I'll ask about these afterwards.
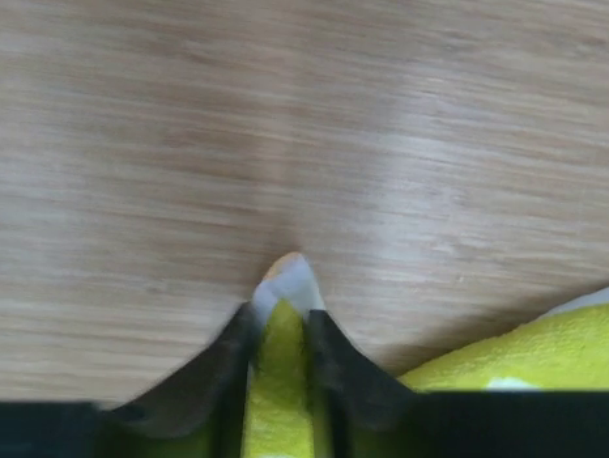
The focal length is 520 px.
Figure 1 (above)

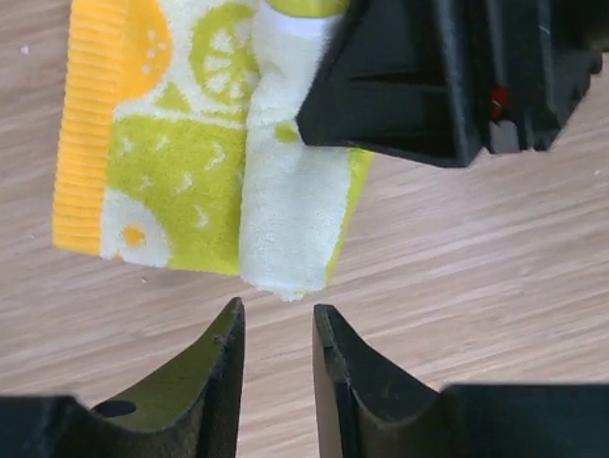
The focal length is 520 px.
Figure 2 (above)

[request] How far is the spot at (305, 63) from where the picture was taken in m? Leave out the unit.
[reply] 0.193
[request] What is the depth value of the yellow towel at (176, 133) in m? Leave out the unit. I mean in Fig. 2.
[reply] 0.213
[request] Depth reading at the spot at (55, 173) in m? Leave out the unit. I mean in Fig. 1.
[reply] 0.135
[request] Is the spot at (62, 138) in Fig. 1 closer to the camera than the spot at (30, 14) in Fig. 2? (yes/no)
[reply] yes
